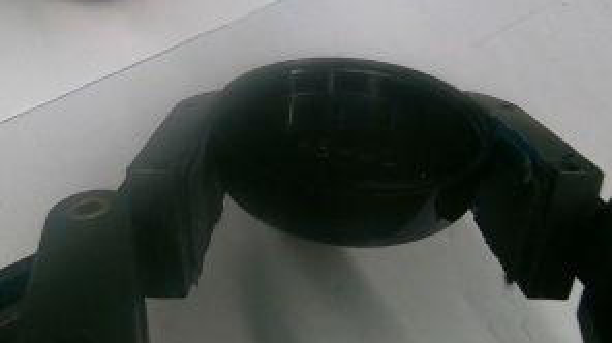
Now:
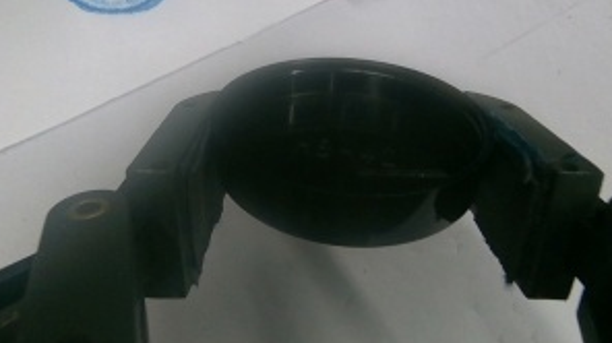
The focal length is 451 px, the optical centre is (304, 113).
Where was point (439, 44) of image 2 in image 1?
[433, 30]
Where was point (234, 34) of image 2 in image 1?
[223, 16]
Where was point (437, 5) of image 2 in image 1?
out of view
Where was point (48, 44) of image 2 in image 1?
[29, 24]
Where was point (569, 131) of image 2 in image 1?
[563, 119]
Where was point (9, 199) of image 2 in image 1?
out of view
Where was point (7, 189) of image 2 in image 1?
out of view
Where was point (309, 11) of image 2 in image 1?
out of view
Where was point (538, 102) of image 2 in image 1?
[532, 90]
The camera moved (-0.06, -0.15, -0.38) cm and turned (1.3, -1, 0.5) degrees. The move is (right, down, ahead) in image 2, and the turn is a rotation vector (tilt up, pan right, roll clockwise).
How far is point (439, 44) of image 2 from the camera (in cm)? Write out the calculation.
Same point in image 1: (433, 30)
Lens distortion: small
With the camera's turn undone = (433, 30) rotated by (-1.3, 1, -0.5) degrees = (440, 39)
Parallax in y = 39 - 44 = -5 px, too small to triangulate
Depth by eye ~ 18.6 cm
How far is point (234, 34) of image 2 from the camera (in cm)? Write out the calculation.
Same point in image 1: (223, 16)
Lens distortion: small
With the camera's turn undone = (223, 16) rotated by (-1.3, 1, -0.5) degrees = (231, 28)
Parallax in y = 28 - 34 = -6 px, too small to triangulate
Depth by eye ~ 17.1 cm
